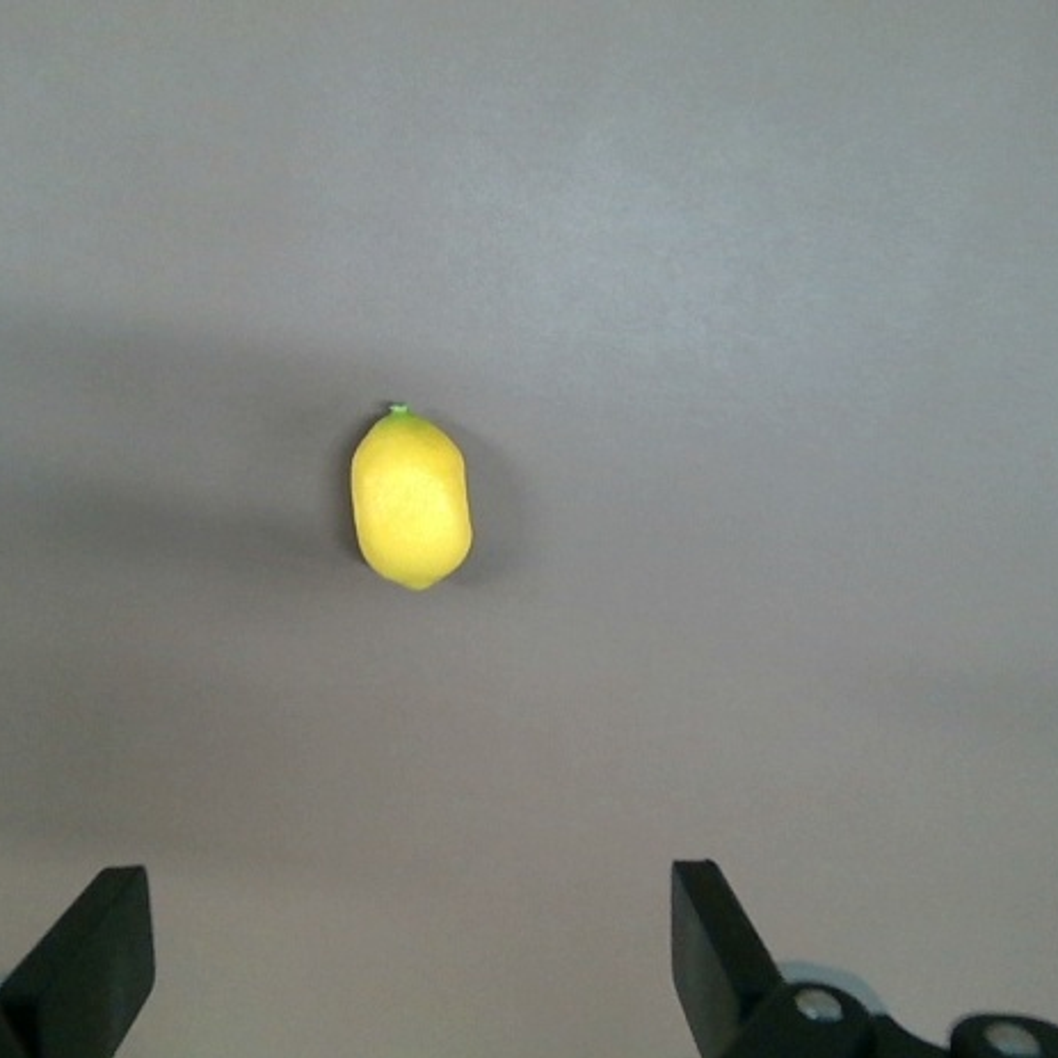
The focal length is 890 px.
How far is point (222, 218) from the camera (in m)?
0.44
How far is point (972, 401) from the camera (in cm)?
45.7
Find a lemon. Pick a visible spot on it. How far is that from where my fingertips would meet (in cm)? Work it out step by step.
Where the fingertips would meet: pixel (413, 874), depth ≈ 16.4 cm
Lemon: pixel (407, 469), depth ≈ 41.9 cm
Ahead = object depth - fingertip depth = 41.9 - 16.4 = 25.5 cm
Right of the fingertips ≈ -1.9 cm
Down from the fingertips ≈ -9.9 cm
Total distance = √(ahead² + right² + down²) = √(25.5² + (-1.9)² + (-9.9)²) = 27.4 cm
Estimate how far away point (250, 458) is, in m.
0.47
